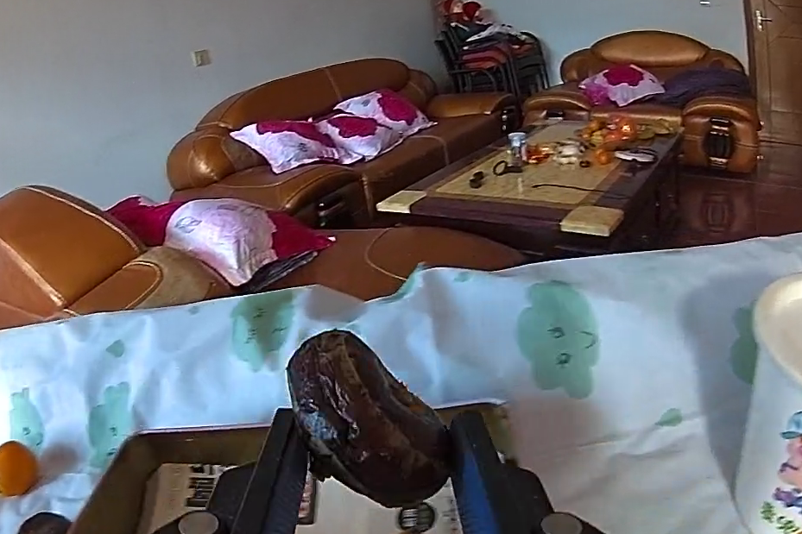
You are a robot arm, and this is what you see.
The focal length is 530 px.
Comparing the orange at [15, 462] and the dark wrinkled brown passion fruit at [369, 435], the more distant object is the orange.
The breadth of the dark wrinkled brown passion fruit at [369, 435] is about 2.7 centimeters.
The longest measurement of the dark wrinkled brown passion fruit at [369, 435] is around 4.2 centimeters.
